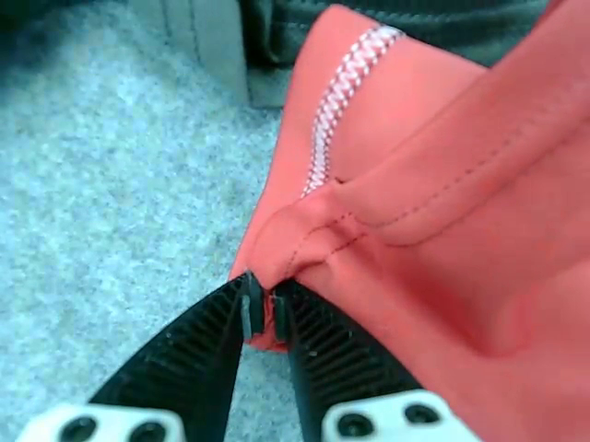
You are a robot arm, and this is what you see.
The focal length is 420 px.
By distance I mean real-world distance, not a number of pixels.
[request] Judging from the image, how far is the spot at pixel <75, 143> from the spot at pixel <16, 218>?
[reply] 0.027 metres.
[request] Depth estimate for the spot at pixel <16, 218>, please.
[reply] 0.114 metres.
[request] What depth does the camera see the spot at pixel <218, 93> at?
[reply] 0.111 metres.
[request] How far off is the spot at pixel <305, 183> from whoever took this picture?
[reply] 0.110 metres.
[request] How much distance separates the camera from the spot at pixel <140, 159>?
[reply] 0.113 metres.
